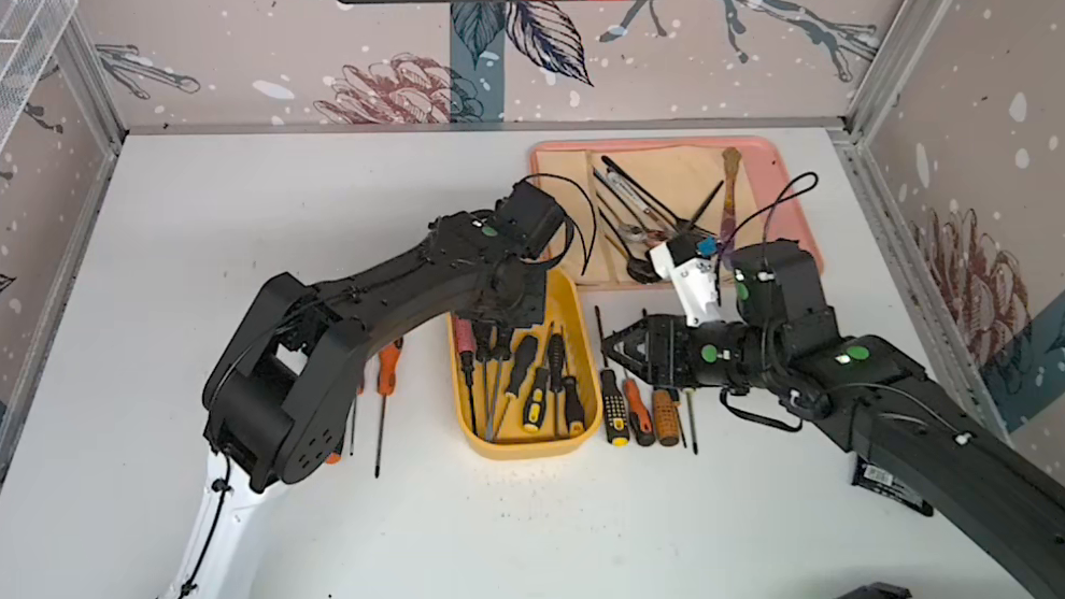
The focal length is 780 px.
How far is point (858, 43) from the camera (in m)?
1.203
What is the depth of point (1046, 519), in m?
0.464
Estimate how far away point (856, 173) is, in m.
1.199
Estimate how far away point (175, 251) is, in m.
1.096
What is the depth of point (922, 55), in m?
1.136
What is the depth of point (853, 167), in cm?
120.5
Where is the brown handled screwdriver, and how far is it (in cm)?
(668, 423), 90.1 cm
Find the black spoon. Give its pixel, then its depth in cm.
(686, 231), 109.5 cm
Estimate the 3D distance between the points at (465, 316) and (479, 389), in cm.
11.0
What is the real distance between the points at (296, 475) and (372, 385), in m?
0.392
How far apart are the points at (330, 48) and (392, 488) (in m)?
0.631
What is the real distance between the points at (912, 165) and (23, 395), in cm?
127.2
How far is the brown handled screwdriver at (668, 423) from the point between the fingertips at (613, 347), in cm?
15.8
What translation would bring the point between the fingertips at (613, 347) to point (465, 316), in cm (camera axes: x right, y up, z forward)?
-15.3, 2.1, 7.5
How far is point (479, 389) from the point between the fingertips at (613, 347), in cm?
19.9
